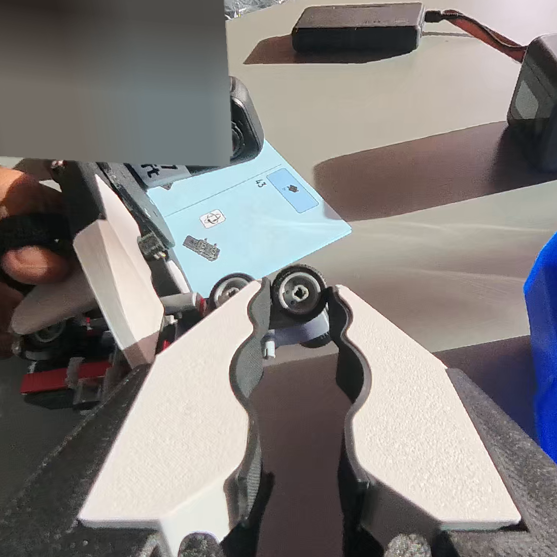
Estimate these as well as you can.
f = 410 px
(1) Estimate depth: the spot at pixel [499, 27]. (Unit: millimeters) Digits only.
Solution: 431
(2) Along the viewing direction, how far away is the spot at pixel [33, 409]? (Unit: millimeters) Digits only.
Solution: 234
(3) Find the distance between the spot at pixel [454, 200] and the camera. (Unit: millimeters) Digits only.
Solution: 284
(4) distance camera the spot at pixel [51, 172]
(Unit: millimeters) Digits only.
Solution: 184
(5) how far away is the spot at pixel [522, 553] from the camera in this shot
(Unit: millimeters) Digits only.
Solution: 54
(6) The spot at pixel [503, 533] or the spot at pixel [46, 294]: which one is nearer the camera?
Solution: spot at pixel [503, 533]
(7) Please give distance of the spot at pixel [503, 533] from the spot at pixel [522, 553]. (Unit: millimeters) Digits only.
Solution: 4
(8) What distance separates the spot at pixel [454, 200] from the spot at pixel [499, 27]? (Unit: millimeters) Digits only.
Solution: 266
